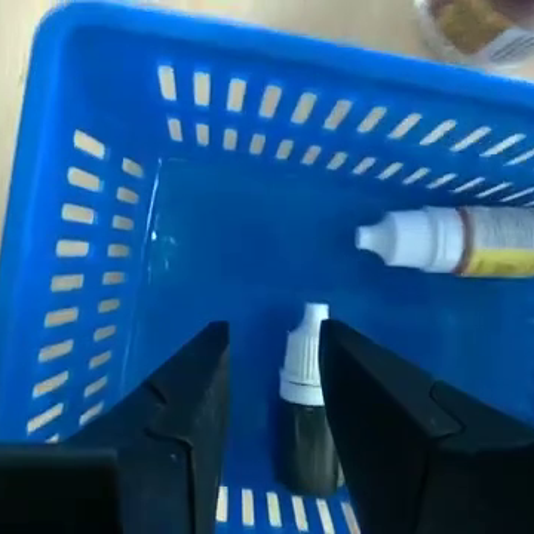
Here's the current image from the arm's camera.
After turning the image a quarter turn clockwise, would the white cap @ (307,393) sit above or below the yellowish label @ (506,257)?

above

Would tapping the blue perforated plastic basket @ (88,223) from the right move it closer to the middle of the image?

no

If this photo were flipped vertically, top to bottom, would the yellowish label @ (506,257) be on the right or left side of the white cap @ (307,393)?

right

